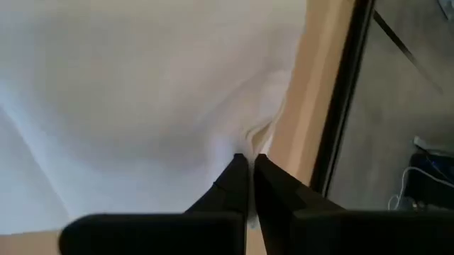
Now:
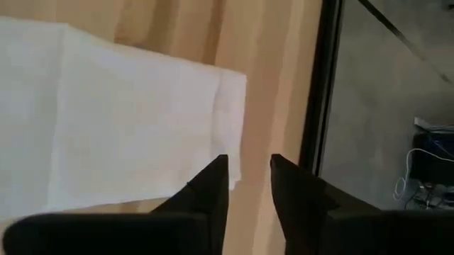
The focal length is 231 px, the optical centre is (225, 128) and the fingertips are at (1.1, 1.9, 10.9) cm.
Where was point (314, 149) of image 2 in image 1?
[328, 163]
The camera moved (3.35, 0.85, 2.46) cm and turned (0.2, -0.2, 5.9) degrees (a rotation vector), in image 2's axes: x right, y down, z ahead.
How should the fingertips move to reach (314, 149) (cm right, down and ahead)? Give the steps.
In image 1: (328, 163)
Lens distortion: small
With the camera's turn undone = (328, 163) rotated by (-0.2, 0.2, -5.9) degrees = (332, 153)
Parallax in x = 332 - 314 = 18 px
Pixels from centre = 332 - 225 = 107 px
Depth = (focal length · move right - pixels from centre · move ahead) / parallax = (231 · 3.35 - 107 · 2.46) / 18 = (773.85 - 263.22) / 18 = 510.63 / 18 = 28.4 cm
Right of the camera = (x - centre x) · depth / focal length = (314 - 225) · 28.4 / 231 = 10.9 cm
Down from the camera = (y - centre y) · depth / focal length = (149 - 128) · 28.4 / 231 = 2.6 cm
Offset = (right, down, depth) - fingertips = (10.9, 2.6, 28.4) - (1.1, 1.9, 10.9) = (9.8, 0.7, 17.5) cm
Between the fingers? no
